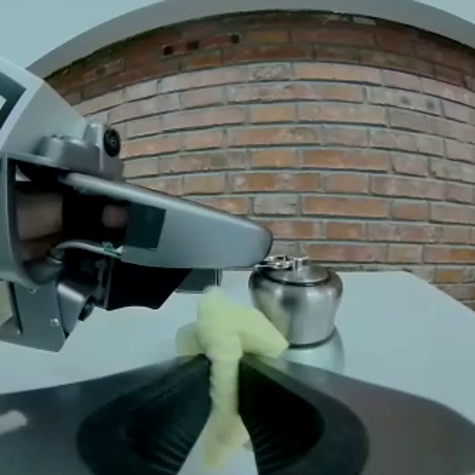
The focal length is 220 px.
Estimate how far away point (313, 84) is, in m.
0.45
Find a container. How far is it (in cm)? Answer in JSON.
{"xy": [295, 295], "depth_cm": 10.3}
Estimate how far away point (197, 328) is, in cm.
10.6
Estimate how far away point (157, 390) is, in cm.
6.8
